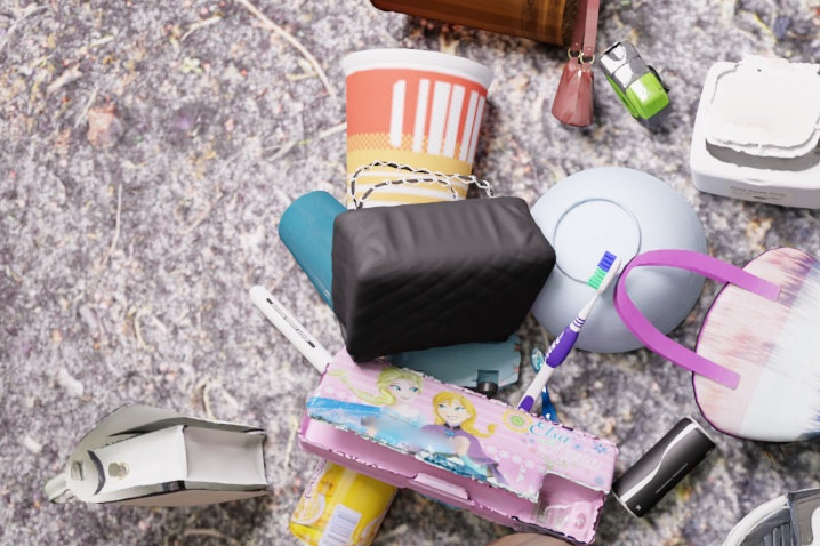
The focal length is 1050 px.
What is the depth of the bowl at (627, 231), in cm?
80.2
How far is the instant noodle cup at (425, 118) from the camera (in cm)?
85.7
